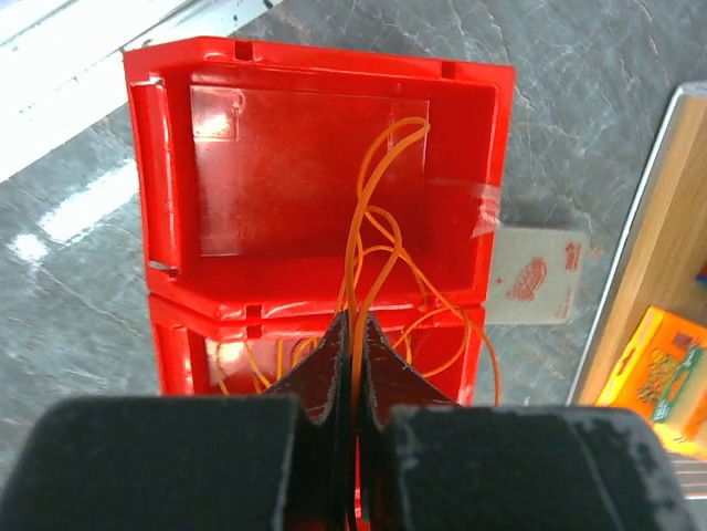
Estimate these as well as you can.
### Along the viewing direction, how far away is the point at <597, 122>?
30.8 cm from the camera.

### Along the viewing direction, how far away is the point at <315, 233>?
27.6 cm from the camera.

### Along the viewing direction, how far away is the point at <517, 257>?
29.3 cm from the camera.

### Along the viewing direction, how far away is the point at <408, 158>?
27.6 cm from the camera.

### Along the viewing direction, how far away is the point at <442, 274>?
24.4 cm from the camera.

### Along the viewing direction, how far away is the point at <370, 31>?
25.3 cm from the camera.

